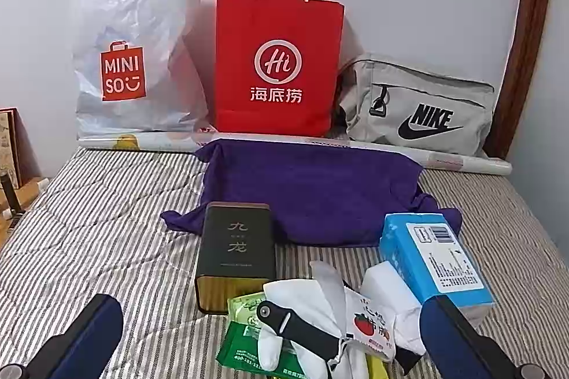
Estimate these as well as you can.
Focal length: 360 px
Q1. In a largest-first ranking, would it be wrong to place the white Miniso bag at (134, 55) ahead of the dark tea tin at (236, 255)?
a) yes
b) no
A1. b) no

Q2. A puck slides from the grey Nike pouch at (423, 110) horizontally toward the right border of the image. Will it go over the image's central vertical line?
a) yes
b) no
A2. b) no

